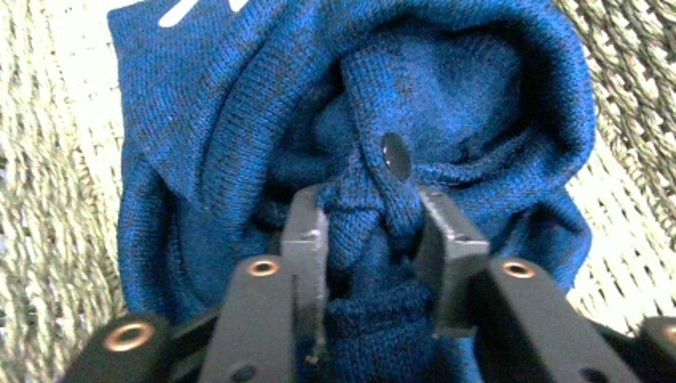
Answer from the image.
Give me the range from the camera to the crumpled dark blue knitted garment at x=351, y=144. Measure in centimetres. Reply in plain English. The crumpled dark blue knitted garment at x=351, y=144 appears at a camera distance of 9.4 cm.
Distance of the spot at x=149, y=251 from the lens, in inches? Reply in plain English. The range from the camera to the spot at x=149, y=251 is 5.1 in.
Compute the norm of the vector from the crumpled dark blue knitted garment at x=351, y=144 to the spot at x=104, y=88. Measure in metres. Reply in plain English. The crumpled dark blue knitted garment at x=351, y=144 and the spot at x=104, y=88 sit about 0.171 m from each other.
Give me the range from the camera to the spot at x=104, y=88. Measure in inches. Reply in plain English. Relative to the camera, the spot at x=104, y=88 sits at a depth of 7.5 in.
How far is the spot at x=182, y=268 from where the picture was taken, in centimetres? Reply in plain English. Along the camera's viewing axis, the spot at x=182, y=268 is 14.0 cm out.
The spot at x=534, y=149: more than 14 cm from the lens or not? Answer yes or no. no
